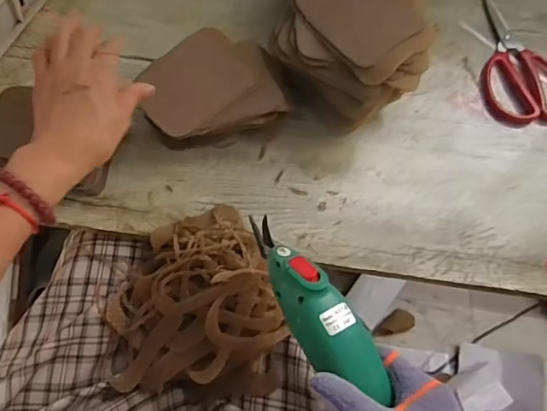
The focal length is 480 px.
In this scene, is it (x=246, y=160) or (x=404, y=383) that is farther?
(x=246, y=160)

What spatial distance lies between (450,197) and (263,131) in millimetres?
211

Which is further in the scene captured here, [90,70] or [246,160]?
[246,160]

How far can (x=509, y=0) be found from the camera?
2.325ft

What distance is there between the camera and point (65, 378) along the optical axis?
0.42 m

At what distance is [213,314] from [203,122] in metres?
0.18

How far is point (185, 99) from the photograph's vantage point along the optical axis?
0.46 m

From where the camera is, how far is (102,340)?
438 millimetres

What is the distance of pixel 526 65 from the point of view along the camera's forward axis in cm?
65.2

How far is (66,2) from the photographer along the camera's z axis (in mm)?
565

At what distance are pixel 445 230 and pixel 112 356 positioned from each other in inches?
14.18

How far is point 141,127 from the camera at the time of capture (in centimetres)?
52.4

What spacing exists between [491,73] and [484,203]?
0.18 metres

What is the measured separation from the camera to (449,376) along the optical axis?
1.04 metres

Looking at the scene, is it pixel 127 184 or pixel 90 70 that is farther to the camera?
pixel 127 184

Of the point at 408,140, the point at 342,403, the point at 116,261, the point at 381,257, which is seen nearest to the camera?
the point at 342,403

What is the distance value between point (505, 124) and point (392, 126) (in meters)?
0.14

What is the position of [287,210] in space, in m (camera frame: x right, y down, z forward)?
(0.011, 0.005, 0.516)

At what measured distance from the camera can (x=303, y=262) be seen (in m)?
0.37

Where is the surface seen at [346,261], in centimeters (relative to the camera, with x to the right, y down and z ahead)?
(6.8, 5.5, 51.3)

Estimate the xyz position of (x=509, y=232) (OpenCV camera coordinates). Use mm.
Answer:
(235, 26, 559)

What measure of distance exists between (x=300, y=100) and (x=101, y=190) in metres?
0.25

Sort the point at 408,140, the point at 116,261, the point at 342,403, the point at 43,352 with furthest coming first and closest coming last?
the point at 408,140
the point at 116,261
the point at 43,352
the point at 342,403
